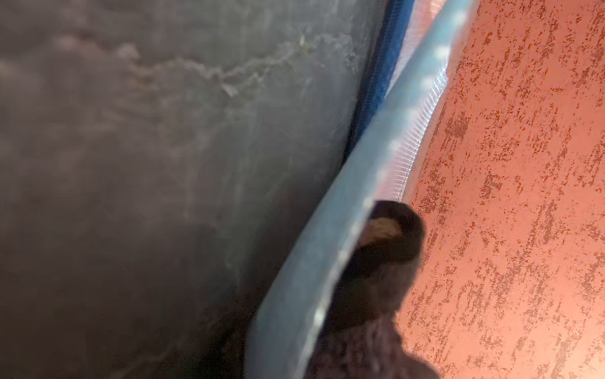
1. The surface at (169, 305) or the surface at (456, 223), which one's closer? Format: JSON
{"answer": "surface at (169, 305)"}
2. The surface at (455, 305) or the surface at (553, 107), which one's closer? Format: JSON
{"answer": "surface at (553, 107)"}
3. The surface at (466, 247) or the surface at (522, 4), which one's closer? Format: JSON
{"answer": "surface at (522, 4)"}
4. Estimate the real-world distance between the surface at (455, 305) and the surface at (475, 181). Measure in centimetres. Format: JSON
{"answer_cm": 21.1}
